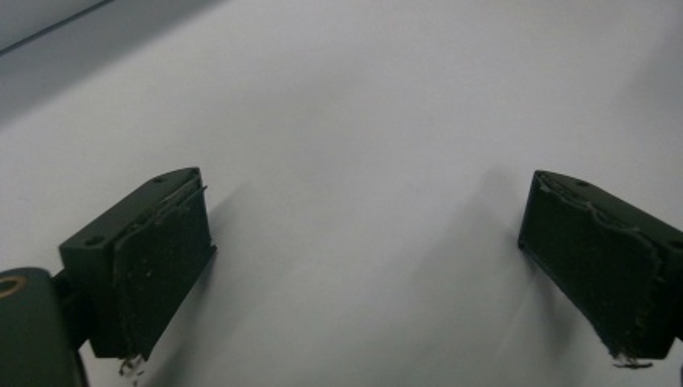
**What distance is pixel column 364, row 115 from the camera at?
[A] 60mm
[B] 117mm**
B

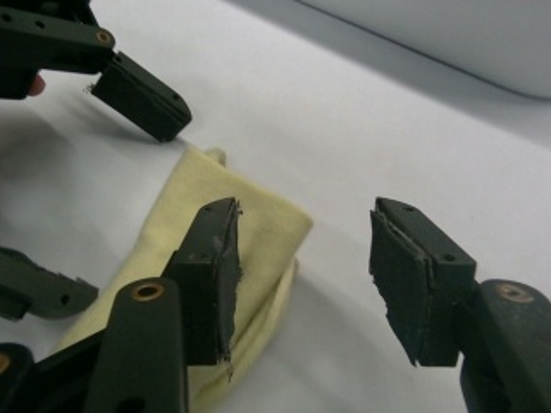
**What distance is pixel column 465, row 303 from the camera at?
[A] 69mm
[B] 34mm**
A

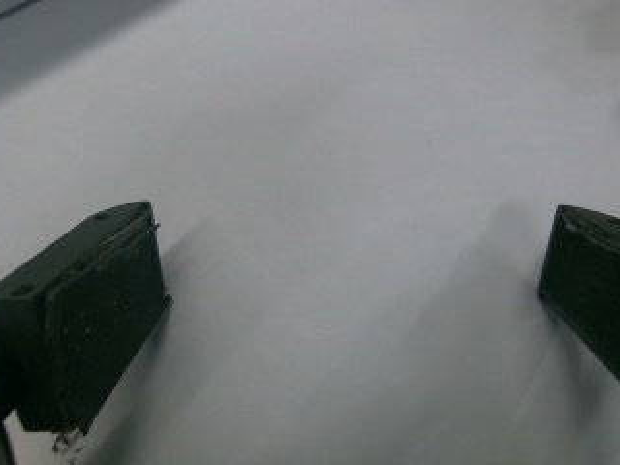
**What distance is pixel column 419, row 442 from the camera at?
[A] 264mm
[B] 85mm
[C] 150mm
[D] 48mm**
B

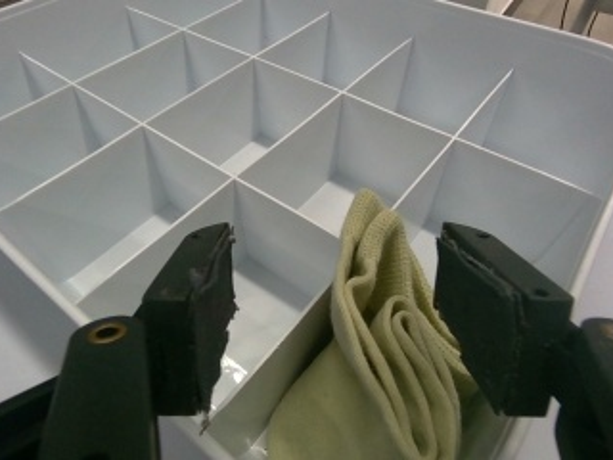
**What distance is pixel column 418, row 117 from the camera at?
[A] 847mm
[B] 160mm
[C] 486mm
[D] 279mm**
D

